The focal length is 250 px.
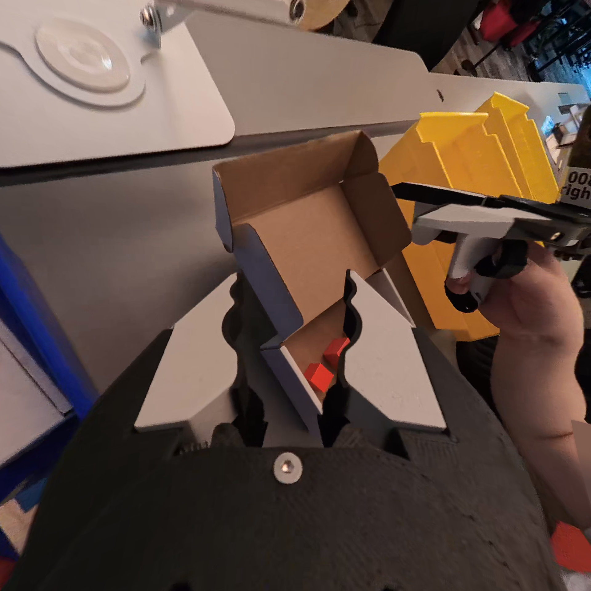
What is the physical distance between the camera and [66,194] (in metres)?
0.193

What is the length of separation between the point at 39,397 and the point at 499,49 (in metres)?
5.445

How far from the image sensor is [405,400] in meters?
0.067

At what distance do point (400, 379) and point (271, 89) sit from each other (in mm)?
386

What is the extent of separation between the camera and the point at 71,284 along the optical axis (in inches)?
7.27

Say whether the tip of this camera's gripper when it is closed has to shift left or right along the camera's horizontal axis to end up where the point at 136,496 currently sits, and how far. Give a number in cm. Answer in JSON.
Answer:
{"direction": "left", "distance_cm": 2.9}

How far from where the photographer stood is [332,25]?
1523 millimetres

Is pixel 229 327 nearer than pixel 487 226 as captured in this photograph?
Yes

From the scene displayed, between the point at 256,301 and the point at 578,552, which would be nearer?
the point at 256,301

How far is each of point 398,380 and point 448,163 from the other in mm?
523

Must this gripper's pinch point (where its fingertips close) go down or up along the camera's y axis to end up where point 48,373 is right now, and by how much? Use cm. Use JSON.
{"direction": "down", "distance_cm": 5.5}

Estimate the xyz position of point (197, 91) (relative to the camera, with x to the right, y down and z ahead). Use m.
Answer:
(-0.104, -0.217, 0.264)

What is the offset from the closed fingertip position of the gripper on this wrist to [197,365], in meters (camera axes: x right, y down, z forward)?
(-0.030, 0.036, -0.075)

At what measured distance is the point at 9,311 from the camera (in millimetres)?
138

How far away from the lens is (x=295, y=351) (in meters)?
0.262

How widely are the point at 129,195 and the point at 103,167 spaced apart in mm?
29

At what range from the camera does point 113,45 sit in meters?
0.223

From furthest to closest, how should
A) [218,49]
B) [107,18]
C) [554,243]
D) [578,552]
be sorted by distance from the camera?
[578,552]
[218,49]
[107,18]
[554,243]

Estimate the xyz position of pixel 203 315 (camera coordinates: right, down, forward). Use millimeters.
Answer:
(-37, 8, 99)

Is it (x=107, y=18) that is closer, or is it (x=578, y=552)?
(x=107, y=18)

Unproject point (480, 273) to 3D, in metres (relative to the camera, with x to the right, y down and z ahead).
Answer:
(0.157, -0.019, 0.210)

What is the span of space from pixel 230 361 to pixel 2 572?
20.6 cm

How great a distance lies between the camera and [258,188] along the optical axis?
0.595 feet

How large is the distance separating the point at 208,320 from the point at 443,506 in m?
0.084

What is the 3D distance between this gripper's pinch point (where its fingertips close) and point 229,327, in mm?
66

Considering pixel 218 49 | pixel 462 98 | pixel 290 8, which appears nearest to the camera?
pixel 290 8

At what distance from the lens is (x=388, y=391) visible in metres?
0.069
